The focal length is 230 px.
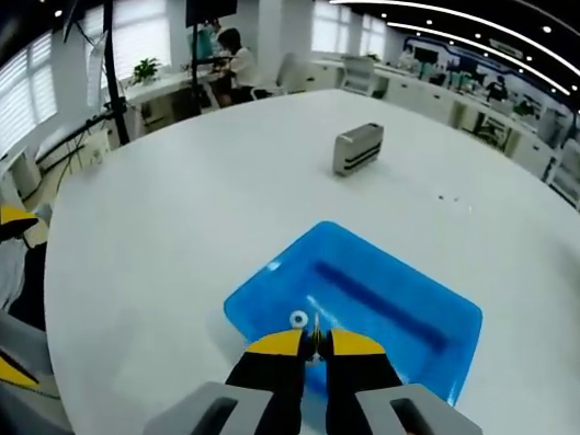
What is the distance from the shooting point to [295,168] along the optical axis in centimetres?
38.2

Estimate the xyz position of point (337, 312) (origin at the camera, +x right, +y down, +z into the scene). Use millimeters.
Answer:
(41, 86, 193)

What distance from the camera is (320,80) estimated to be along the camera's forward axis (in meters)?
2.795

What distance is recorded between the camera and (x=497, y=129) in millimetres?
2906

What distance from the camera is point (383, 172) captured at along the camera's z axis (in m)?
0.380

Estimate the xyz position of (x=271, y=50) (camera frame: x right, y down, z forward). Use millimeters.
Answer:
(-398, -2846, 3228)

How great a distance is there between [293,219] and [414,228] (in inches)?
6.37

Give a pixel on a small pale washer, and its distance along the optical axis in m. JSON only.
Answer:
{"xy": [297, 320], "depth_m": 0.188}

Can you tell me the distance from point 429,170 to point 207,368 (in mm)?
479

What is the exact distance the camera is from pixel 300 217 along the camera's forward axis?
0.954ft

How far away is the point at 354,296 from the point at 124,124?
2.968 ft

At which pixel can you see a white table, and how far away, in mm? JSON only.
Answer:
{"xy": [180, 191], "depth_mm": 337}

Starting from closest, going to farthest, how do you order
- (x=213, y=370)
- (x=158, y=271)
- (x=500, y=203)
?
(x=213, y=370), (x=158, y=271), (x=500, y=203)

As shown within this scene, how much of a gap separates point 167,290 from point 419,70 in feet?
19.057

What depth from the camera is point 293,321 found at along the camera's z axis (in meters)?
0.185

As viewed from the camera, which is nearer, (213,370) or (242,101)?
(213,370)

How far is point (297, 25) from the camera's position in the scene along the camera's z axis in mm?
3146

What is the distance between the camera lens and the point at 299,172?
0.373m

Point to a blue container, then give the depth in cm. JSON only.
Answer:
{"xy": [389, 299], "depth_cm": 18.8}

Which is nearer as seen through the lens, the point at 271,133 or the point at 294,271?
the point at 294,271
